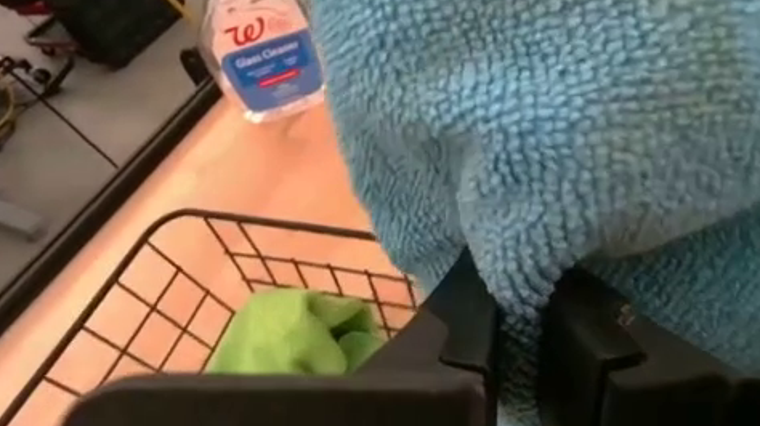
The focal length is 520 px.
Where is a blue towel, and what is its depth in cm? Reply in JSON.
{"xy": [606, 112], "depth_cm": 7.9}
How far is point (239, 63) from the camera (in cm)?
51.2
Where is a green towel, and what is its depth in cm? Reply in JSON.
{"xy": [300, 330], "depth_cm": 27.8}
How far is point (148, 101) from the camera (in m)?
2.23
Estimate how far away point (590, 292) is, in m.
0.08
